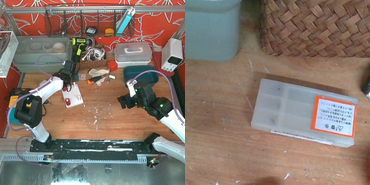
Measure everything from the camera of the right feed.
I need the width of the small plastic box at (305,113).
approximately 1.9 inches
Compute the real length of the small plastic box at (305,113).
approximately 3.8 inches
